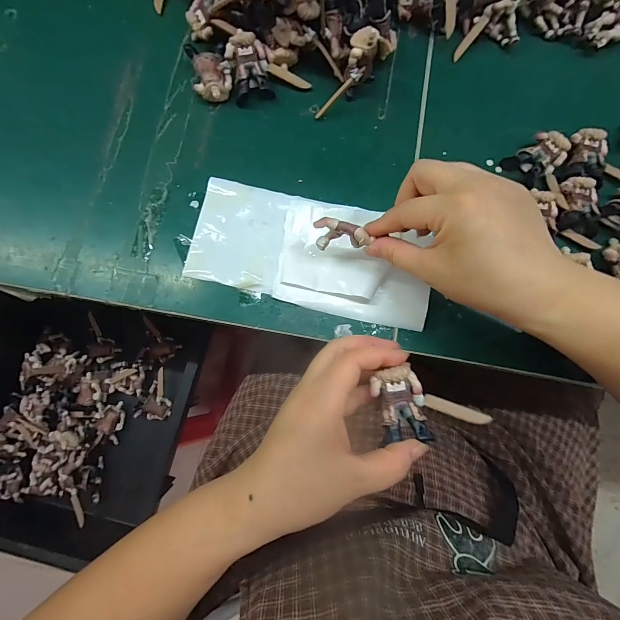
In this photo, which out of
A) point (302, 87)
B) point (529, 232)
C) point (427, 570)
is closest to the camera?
point (529, 232)

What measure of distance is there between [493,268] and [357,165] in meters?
0.179

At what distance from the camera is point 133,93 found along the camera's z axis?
0.324 metres

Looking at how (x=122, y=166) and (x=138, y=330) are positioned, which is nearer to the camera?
(x=122, y=166)

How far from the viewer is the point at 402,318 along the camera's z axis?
292mm

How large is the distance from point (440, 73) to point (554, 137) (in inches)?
5.10

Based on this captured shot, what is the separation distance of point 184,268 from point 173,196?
72 mm

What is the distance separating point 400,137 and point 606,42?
0.240m

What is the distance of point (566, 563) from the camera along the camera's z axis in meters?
0.334

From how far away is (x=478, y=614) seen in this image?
0.177m

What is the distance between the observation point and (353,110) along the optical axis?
0.326 m

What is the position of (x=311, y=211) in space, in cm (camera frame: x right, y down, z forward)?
(0.2, -9.1, 30.0)

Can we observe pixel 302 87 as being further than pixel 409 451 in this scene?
Yes

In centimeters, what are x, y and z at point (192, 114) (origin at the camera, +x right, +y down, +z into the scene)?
(-11.5, -19.2, 32.1)

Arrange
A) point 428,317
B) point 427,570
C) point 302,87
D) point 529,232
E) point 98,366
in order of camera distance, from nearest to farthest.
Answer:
point 529,232 → point 427,570 → point 428,317 → point 302,87 → point 98,366

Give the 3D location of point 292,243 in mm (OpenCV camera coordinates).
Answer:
(-16, -61, 296)

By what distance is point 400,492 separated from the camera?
0.306m

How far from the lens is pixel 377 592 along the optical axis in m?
0.194

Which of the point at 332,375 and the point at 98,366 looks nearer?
the point at 332,375

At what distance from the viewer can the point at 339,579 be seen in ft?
0.655

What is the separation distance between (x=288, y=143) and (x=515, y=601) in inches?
15.00

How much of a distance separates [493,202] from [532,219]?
0.106ft

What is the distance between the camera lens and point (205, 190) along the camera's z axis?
308 mm
